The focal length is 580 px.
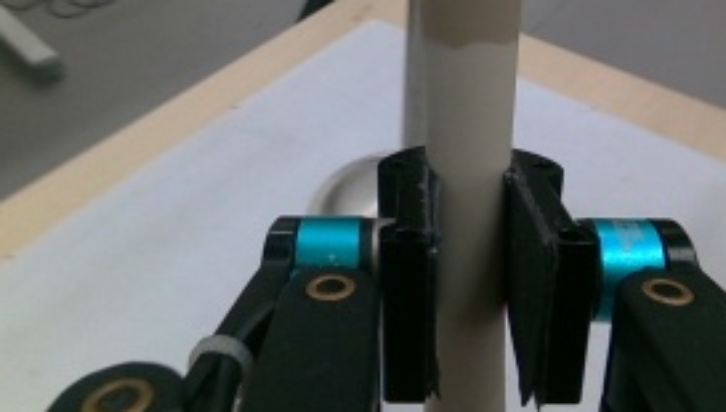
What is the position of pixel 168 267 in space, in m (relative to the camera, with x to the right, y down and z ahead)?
(-0.128, 0.040, 0.399)

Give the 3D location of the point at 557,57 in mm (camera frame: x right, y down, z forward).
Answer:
(205, -157, 586)

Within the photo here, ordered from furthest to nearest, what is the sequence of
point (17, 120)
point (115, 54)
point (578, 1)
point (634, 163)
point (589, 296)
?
point (578, 1) > point (115, 54) > point (17, 120) > point (634, 163) > point (589, 296)

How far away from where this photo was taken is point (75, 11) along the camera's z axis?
1.835 meters

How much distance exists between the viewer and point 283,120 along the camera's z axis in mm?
499

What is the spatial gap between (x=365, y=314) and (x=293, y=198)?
37.6 centimetres

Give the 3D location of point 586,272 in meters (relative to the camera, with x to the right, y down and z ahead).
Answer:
(0.029, 0.009, 0.074)

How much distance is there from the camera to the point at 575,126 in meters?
0.492

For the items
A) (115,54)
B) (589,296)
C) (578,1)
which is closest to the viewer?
(589,296)

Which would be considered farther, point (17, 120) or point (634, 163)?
point (17, 120)

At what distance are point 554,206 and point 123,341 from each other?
0.337m

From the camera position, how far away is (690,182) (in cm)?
44.6

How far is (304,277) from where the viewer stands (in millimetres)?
75

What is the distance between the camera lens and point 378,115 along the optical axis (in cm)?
50.2

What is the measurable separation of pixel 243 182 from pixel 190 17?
1541 millimetres

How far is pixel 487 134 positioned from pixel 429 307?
1.14 inches

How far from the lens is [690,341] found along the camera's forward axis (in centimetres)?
6.0

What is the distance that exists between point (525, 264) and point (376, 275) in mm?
23

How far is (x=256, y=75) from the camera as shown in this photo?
0.559 metres

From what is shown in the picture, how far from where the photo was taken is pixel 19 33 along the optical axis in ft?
5.337

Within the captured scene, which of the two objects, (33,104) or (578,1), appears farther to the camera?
(578,1)

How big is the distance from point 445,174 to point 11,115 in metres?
1.677
